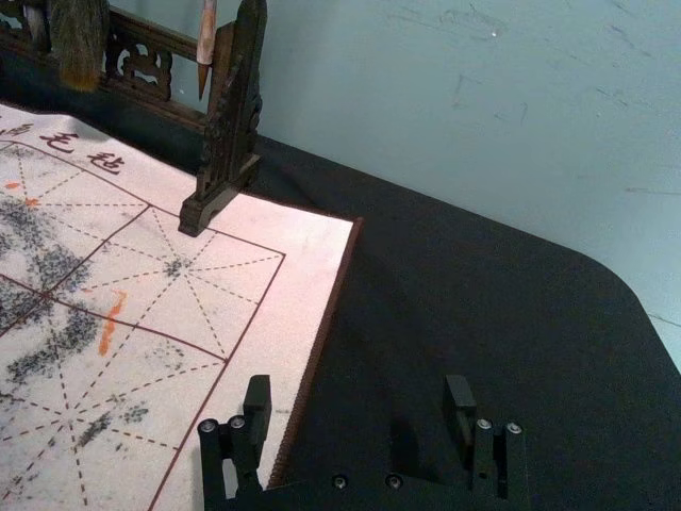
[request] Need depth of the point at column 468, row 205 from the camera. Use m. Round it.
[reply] 0.42
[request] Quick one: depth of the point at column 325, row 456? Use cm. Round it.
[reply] 19
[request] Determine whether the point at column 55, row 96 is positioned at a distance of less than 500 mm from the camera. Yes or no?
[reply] Yes.
